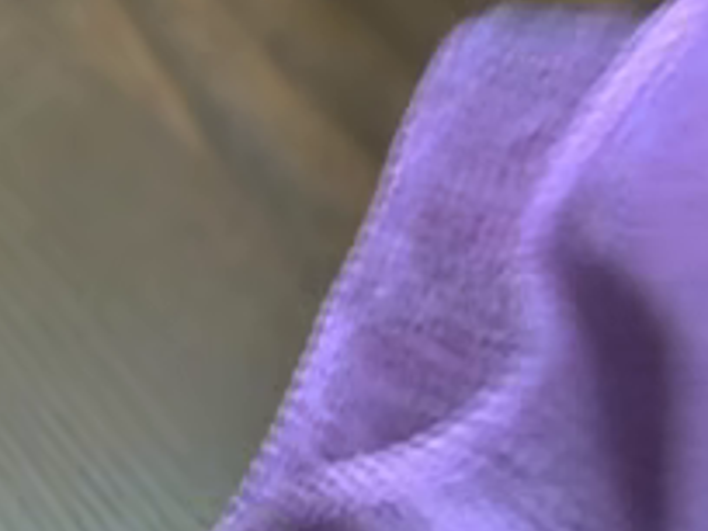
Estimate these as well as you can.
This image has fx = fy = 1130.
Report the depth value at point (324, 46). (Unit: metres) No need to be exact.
0.21 m.
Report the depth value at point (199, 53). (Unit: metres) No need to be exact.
0.22 m.
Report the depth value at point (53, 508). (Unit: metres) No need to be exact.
0.20 m.
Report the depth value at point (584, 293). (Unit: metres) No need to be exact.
0.16 m.
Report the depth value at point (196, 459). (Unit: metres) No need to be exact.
0.19 m.
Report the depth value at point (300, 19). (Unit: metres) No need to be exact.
0.21 m.
